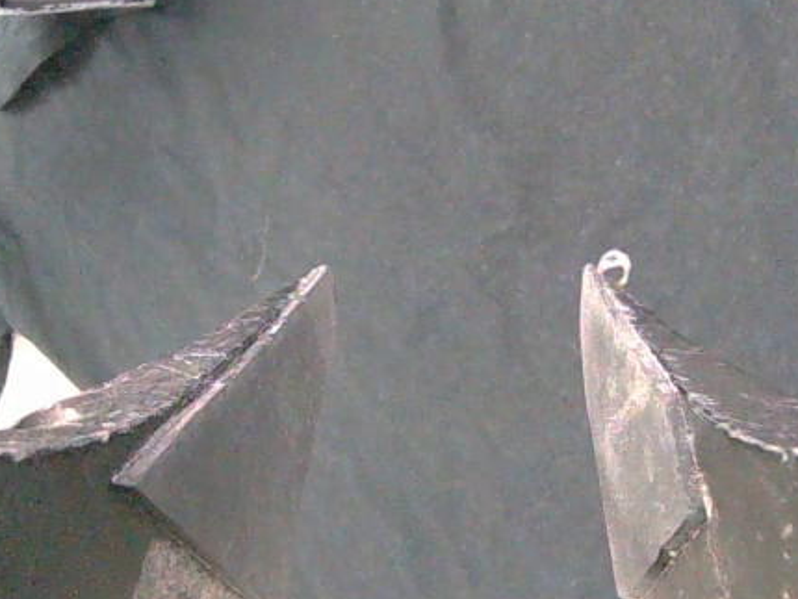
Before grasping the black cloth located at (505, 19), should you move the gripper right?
Yes
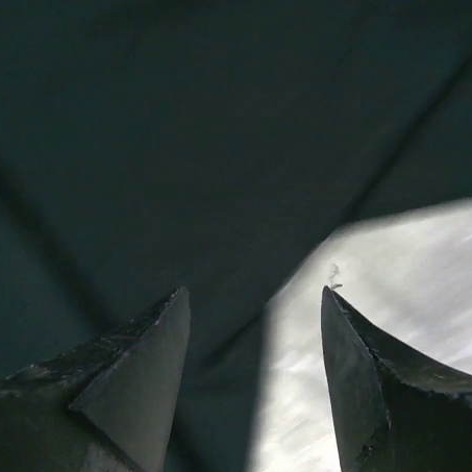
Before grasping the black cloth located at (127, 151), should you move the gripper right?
No
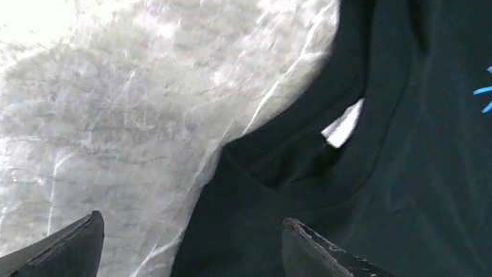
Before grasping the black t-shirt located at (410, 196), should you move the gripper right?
Yes
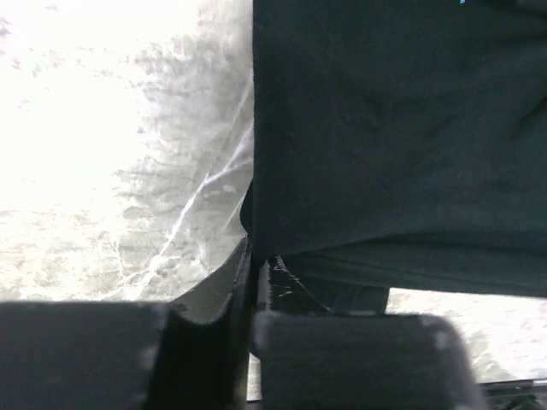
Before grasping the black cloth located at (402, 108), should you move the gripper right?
Yes
